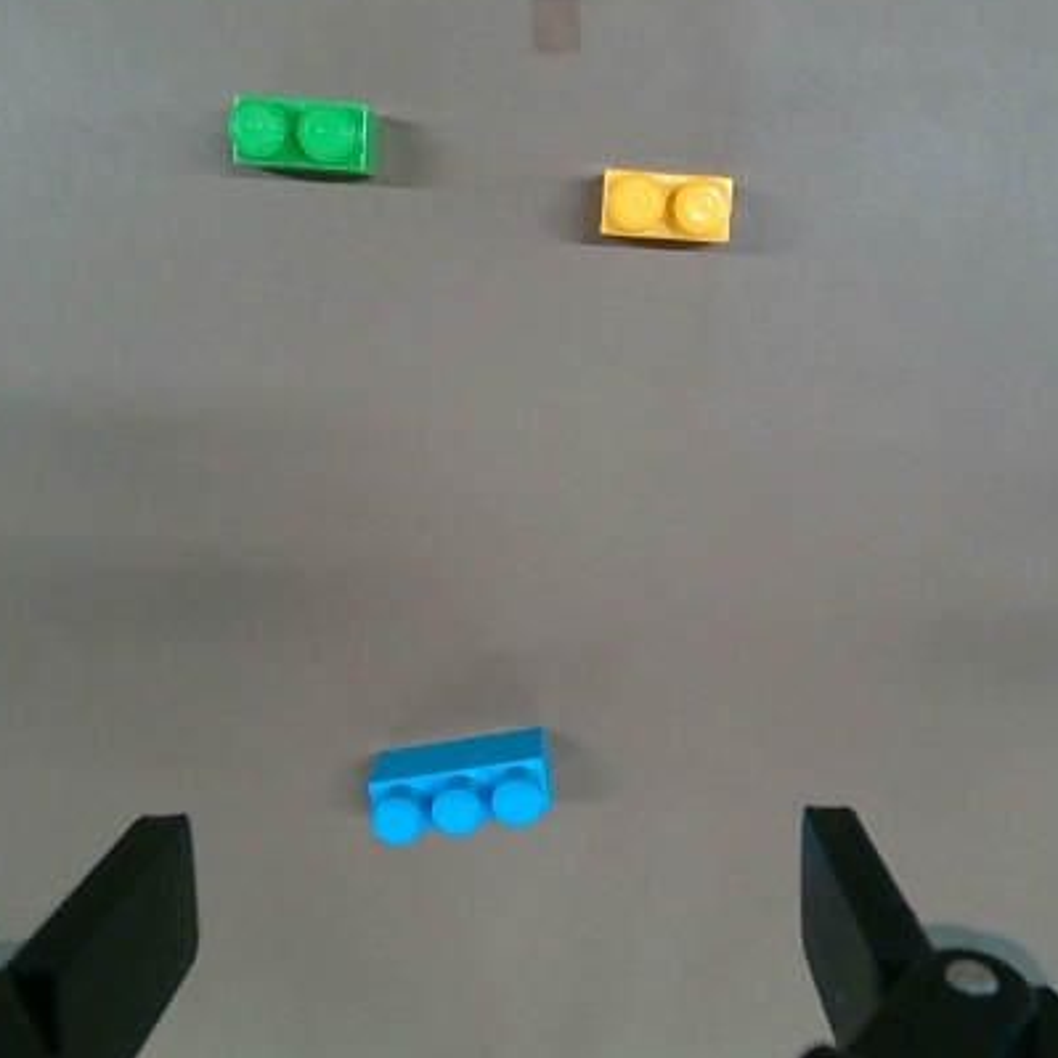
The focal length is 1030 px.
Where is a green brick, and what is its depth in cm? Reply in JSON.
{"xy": [285, 136], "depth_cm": 47.6}
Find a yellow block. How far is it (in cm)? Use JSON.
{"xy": [645, 205], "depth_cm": 49.2}
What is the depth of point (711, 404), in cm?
55.1
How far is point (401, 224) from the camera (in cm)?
53.1
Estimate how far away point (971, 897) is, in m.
0.606
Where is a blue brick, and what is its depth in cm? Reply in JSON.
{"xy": [449, 786], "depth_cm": 54.7}
